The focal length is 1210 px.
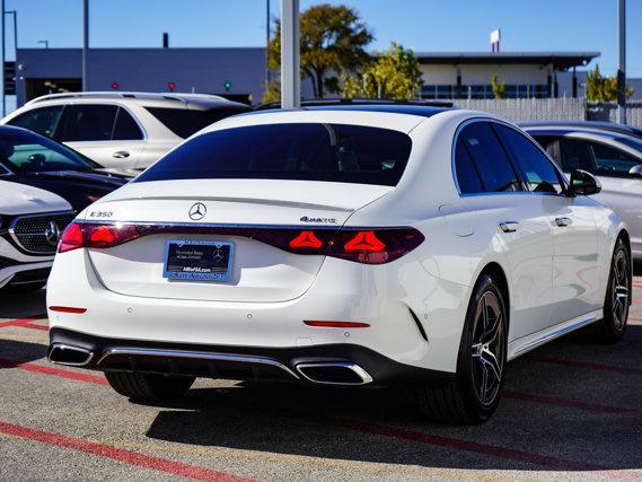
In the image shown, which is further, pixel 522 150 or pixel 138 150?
pixel 138 150

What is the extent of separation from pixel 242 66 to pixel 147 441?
6829cm

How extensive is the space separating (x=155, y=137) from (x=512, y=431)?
8.78 meters

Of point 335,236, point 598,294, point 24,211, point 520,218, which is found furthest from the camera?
point 24,211

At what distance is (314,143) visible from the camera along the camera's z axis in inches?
238

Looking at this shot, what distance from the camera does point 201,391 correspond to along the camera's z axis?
6.68 m

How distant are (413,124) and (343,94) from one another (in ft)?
204

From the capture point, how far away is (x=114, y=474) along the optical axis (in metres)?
4.97

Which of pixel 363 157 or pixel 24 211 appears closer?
pixel 363 157

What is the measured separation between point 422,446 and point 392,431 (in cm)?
30

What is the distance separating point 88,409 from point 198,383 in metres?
0.86

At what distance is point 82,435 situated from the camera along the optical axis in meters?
5.64

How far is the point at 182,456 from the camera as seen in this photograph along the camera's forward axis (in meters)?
5.26

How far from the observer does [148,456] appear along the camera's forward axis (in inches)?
207

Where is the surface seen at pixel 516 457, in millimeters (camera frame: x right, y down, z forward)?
(847, 940, 5261)

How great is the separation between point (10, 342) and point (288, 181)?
3622 millimetres

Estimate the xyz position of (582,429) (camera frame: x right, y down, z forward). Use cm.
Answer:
(126, 90, 582)

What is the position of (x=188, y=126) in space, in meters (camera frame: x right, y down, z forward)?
(-1.53, -1.32, 14.06)

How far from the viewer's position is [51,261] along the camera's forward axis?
10131 millimetres

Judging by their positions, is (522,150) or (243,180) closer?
(243,180)

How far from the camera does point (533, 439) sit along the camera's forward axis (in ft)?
18.4

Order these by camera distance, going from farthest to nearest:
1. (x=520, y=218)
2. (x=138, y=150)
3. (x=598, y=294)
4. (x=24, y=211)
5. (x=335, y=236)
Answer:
(x=138, y=150)
(x=24, y=211)
(x=598, y=294)
(x=520, y=218)
(x=335, y=236)

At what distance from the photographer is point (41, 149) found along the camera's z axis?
11832mm
